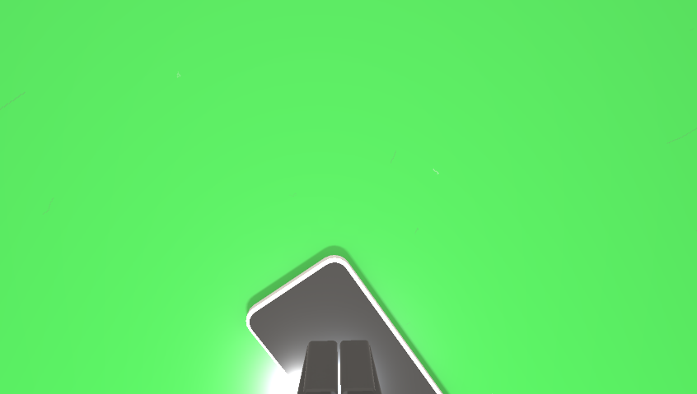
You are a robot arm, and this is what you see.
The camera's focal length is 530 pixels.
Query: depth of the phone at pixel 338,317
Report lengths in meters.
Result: 0.303
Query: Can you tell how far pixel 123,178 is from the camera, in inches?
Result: 11.3
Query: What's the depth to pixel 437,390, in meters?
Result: 0.318
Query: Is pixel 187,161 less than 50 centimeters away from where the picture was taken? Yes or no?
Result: yes
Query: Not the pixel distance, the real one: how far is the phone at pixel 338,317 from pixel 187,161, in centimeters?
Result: 12.1
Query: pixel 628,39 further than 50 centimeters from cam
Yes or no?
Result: no
